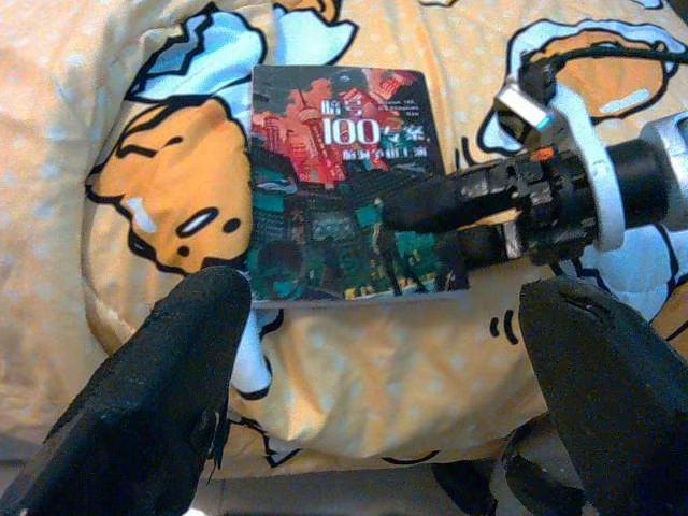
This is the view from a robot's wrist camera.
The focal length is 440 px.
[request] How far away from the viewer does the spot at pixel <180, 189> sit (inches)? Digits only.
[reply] 11.1
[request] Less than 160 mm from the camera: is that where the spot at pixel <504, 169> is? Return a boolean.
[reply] False
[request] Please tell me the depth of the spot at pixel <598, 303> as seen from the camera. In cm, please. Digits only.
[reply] 8.2
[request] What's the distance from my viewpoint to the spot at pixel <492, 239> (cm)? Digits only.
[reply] 27.5
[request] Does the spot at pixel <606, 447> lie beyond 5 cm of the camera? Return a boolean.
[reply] True
